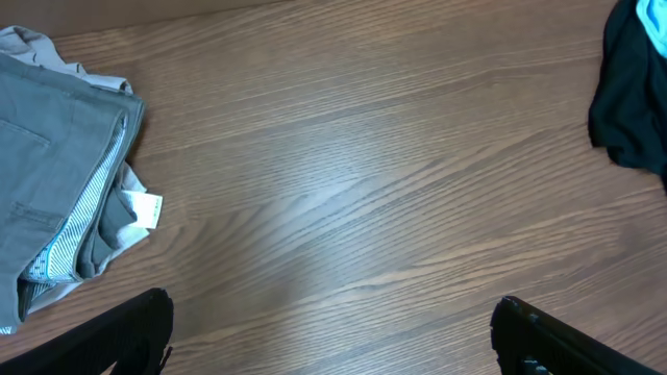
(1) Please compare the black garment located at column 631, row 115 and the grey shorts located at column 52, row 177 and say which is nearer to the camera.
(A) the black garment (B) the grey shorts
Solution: B
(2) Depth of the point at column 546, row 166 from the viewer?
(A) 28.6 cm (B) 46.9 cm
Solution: B
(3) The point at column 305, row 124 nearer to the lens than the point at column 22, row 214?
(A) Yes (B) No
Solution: B
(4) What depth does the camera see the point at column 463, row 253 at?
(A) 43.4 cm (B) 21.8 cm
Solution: A
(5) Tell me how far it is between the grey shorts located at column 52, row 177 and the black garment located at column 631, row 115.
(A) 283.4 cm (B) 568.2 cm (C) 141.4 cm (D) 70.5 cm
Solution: D
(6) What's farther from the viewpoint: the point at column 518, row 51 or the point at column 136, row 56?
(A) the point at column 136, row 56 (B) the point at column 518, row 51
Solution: B
